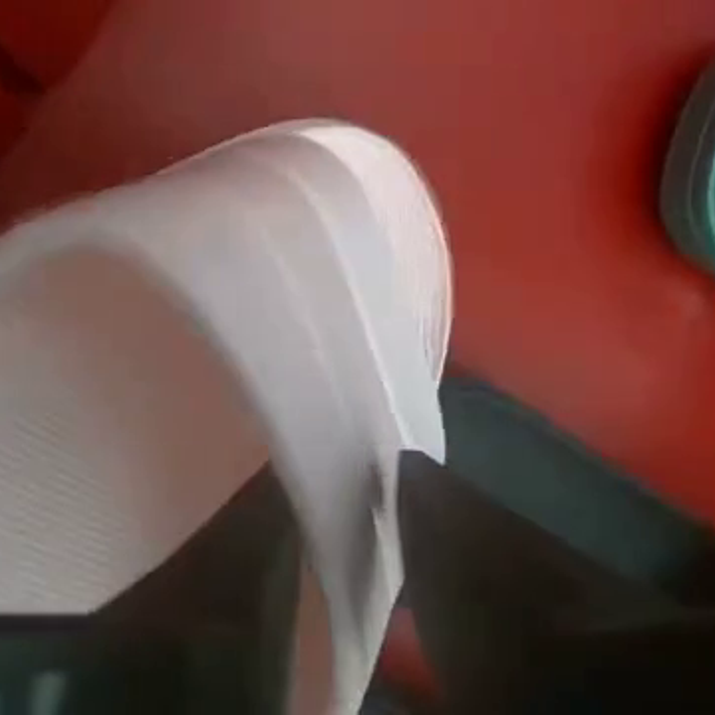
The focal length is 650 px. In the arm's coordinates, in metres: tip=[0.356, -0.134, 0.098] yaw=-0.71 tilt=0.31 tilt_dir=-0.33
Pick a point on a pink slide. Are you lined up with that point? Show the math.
Pink slide: pixel (122, 416)
Spot straight below the gripper: (358, 471)
Error right in the image ≈ -0.037 m
Error up in the image ≈ -0.004 m
Image right, in the arm's axes = (cos(yaw), sin(yaw)) = (cos(-0.71), sin(-0.71)) = (0.758, -0.652)
Image up, in the arm's axes = (-sin(yaw), cos(yaw)) = (0.652, 0.758)
Move = error right · image right + error up · image up = -0.037 · (0.758, -0.652) + (-0.004) · (0.652, 0.758) = (-0.031, 0.021) m
Target = tip + move = (0.356, -0.134) + (-0.031, 0.021) = (0.325, -0.113) m
Distance to move = √((-0.031)² + 0.021²) = 0.037 m
Lined up (within 0.02 m)? 0.037 ≥ 0.02, so no
